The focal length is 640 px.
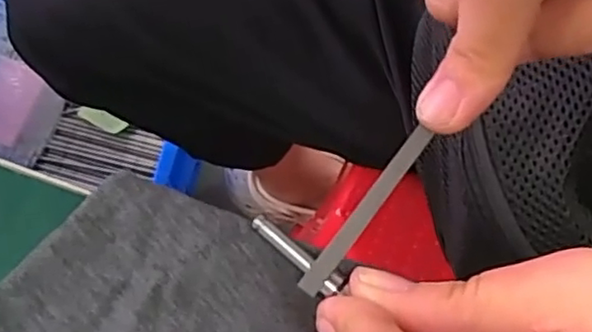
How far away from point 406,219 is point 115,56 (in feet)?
0.784

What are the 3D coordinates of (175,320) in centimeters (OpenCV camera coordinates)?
(-3.0, 3.8, 15.8)

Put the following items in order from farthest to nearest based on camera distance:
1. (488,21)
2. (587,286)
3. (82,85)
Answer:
(82,85), (488,21), (587,286)

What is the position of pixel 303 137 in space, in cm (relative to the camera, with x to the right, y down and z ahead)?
(0.5, -2.0, 47.1)

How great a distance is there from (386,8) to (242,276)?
29.6cm

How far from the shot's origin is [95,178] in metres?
0.757

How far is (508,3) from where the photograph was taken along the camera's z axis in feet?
0.499

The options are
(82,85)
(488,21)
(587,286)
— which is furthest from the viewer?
(82,85)

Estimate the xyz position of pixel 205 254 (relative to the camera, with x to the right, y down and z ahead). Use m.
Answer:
(-0.022, 0.022, 0.159)

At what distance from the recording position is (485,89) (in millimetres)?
164

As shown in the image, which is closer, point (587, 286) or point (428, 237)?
point (587, 286)

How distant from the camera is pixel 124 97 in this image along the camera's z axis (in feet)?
1.536

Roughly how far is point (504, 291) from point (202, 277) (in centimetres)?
7.1

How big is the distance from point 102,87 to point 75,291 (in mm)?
320

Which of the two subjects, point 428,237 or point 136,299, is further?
point 428,237

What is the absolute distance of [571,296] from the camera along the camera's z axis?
0.436 feet

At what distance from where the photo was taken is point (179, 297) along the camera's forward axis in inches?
6.25

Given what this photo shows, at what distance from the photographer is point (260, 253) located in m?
0.163

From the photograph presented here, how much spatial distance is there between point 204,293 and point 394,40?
0.298 meters

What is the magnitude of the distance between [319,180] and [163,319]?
535 millimetres

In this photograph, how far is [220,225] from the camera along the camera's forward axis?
0.162 m

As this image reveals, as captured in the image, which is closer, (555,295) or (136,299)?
(555,295)

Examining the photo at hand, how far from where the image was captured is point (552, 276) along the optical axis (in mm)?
138
